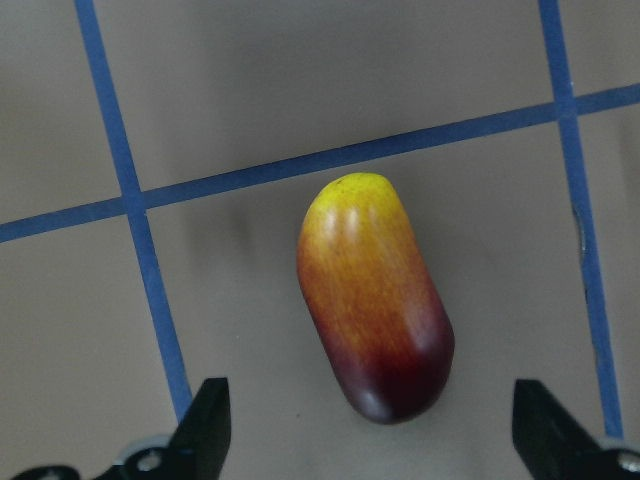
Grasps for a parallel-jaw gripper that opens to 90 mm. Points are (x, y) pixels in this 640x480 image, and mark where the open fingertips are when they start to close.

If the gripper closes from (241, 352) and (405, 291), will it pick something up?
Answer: No

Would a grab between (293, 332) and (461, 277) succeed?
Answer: Yes

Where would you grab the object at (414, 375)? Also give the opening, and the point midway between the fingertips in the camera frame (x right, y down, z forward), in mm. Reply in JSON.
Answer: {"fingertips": [[294, 322], [446, 263]], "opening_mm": 82, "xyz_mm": [21, 28, 236]}

